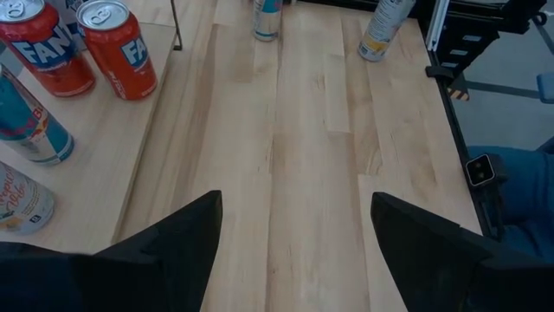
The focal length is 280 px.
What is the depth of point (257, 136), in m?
0.46
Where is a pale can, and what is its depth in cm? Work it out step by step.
Location: (383, 30)
Opposite edges: (371, 19), (396, 32)
Size in pixels = √((396 - 371)² + (32 - 19)²) = 28 px
Actual size ≈ 5.2 cm
Distance from the camera = focal length × actual size / size in pixels = 280 × 5.2 / 28 = 52.0 cm
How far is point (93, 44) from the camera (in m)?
0.33
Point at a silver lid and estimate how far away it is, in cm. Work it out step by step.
Location: (102, 16)
Opposite edges: (76, 15), (128, 15)
Size in pixels = 128 - 76 = 52 px
Actual size ≈ 5.7 cm
Distance from the camera = focal length × actual size / size in pixels = 280 × 5.7 / 52 = 30.7 cm
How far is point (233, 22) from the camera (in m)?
0.59
